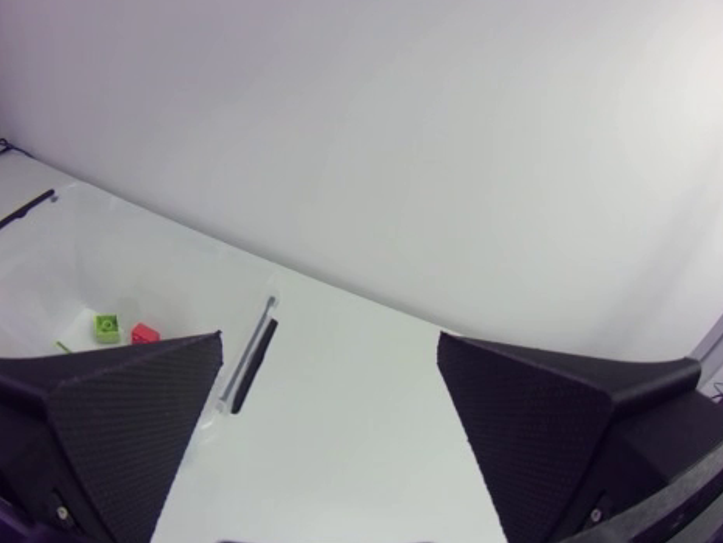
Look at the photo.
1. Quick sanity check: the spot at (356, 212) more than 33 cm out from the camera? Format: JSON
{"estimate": true}
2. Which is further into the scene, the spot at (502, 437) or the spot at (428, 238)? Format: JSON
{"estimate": "spot at (428, 238)"}
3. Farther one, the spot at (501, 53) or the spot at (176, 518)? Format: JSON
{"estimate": "spot at (501, 53)"}
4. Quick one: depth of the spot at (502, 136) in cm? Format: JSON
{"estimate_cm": 47.6}
